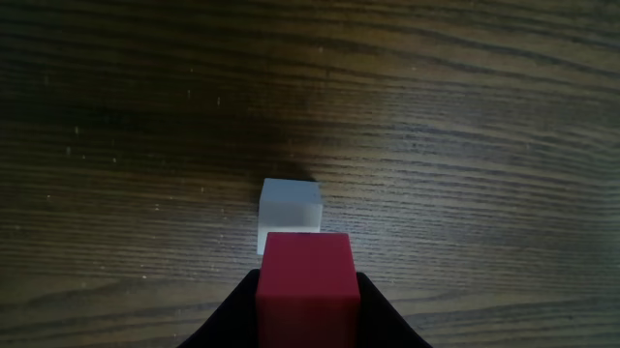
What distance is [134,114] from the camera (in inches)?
5.40

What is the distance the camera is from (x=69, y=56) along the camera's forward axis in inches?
5.08

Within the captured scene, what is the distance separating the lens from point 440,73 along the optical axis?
0.137 meters

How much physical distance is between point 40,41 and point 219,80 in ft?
0.240

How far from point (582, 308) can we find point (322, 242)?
0.629ft

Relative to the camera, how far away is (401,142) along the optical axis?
146 millimetres

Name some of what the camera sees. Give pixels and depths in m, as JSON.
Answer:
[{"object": "red cube", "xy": [306, 278], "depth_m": 0.081}, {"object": "white cube", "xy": [289, 205], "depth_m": 0.129}]

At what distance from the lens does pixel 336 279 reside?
8.1 cm

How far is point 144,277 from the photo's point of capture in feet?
0.540

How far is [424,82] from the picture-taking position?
0.453ft

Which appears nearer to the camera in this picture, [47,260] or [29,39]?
[29,39]

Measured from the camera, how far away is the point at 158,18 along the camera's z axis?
0.126m

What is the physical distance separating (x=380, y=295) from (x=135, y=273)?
138mm

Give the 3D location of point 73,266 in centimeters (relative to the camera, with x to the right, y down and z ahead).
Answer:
(-11.9, 4.7, 16.1)

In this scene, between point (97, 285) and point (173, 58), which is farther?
point (97, 285)

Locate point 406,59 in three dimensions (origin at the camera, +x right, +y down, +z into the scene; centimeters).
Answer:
(4.4, -5.0, 13.5)

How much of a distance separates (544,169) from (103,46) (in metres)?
0.210
